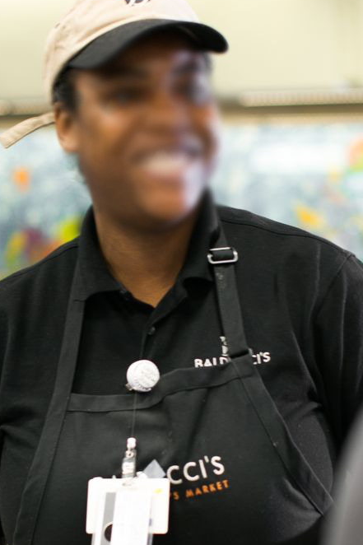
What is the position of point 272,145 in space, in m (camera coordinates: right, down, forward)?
(0.53, -0.74, 7.76)

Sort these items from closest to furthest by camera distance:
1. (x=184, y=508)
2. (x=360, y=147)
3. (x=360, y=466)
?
(x=360, y=466), (x=184, y=508), (x=360, y=147)

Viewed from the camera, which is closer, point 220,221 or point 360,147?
point 220,221

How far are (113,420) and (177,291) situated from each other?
19 centimetres

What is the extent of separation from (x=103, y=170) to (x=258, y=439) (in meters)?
0.57

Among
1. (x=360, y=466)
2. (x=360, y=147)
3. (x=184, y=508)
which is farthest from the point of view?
(x=360, y=147)

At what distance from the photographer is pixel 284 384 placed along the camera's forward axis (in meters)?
1.74

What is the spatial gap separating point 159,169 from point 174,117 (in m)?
0.06

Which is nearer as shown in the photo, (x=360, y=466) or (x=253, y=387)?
(x=360, y=466)

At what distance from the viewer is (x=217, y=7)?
7.39 m

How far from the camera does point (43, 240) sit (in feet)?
28.1

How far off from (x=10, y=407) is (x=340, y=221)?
6.00 metres

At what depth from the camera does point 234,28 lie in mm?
7369

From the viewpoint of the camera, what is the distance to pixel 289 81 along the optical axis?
293 inches

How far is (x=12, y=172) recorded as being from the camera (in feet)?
28.3

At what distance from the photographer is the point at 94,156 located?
1.27 m

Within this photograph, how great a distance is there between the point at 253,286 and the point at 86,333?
0.78ft

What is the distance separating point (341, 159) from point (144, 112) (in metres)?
6.44

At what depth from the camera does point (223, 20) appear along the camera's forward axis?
24.3 feet

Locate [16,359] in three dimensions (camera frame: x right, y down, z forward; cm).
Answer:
(-23, 12, 184)

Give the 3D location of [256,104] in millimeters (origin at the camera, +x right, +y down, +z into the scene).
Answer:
(426, -949, 7606)

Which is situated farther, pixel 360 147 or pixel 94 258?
pixel 360 147

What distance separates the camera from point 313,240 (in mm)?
1813
